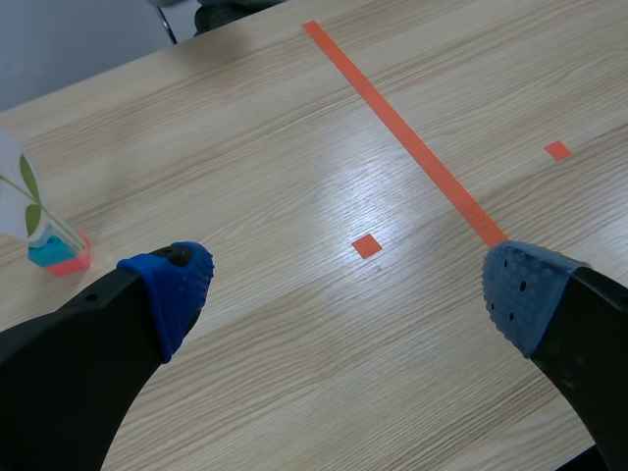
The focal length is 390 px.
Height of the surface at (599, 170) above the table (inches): 0.0
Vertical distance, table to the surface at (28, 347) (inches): 10.1
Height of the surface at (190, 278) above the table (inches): 8.7
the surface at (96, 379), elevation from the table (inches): 9.4
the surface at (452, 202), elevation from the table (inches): 0.0
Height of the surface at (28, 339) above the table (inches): 10.1
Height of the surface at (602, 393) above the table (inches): 8.9
